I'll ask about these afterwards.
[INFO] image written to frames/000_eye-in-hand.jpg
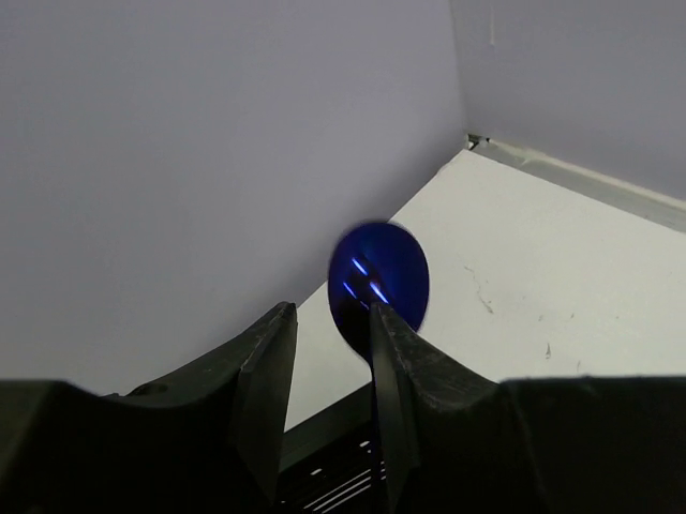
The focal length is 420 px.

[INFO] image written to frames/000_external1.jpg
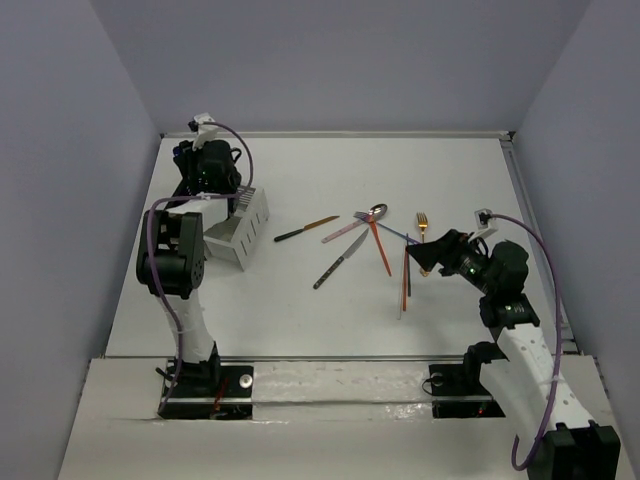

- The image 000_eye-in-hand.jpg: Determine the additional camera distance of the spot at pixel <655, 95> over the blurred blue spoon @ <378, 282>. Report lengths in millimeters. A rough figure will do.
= 132
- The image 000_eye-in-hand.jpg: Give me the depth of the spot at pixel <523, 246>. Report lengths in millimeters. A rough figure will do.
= 343
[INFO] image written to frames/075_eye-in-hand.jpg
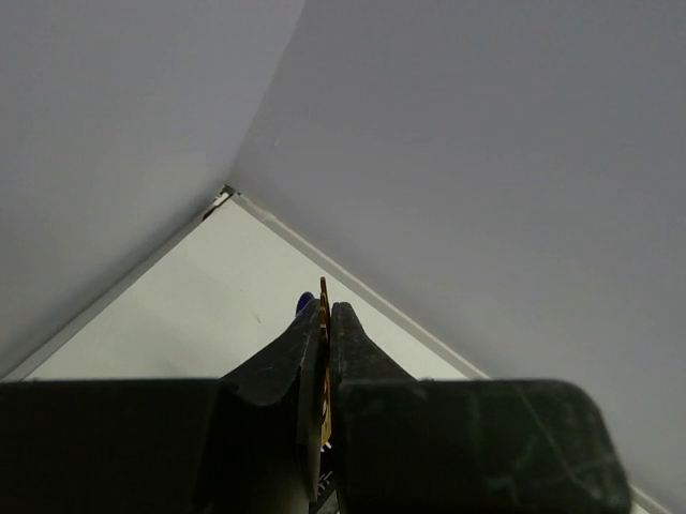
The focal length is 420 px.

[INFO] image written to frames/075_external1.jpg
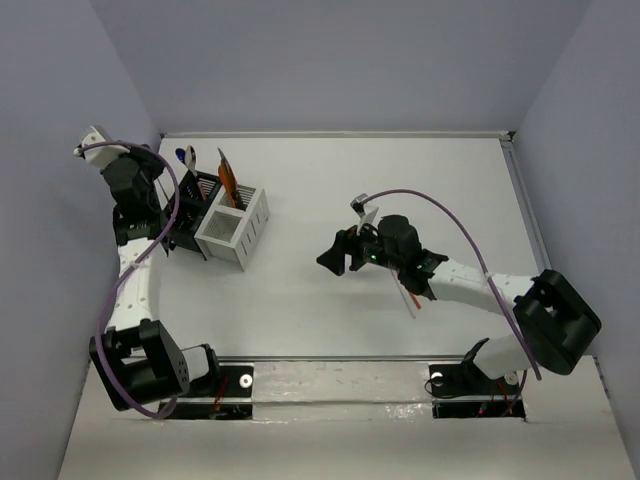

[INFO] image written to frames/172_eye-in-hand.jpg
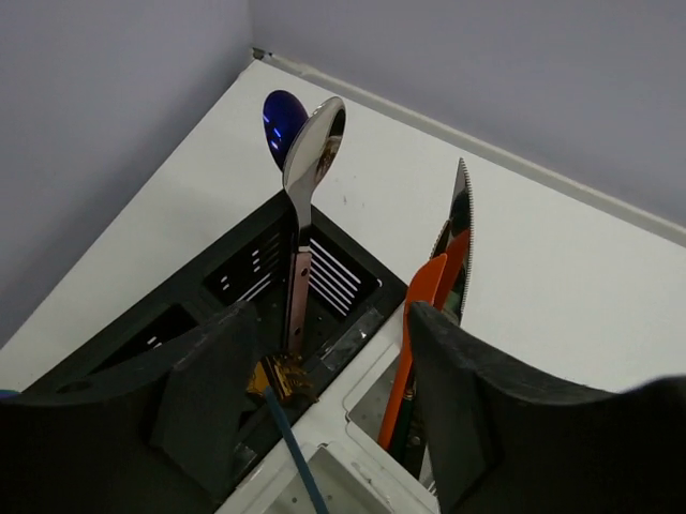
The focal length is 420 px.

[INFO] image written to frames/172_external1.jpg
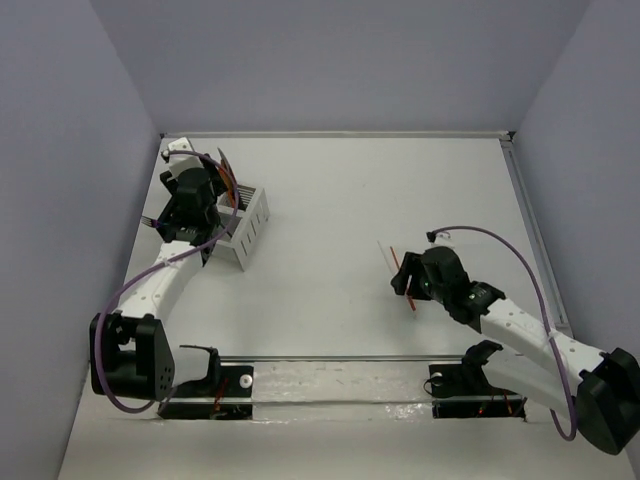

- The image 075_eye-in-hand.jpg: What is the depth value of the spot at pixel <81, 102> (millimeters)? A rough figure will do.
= 238
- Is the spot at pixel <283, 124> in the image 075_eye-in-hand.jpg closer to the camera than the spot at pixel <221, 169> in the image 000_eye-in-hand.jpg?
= No
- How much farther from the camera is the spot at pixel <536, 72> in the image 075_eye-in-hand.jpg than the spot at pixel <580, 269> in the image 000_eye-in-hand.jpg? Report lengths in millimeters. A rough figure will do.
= 79
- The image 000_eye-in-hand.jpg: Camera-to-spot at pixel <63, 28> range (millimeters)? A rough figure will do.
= 209
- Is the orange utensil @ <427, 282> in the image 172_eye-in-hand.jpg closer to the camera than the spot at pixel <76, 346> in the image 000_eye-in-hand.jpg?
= Yes
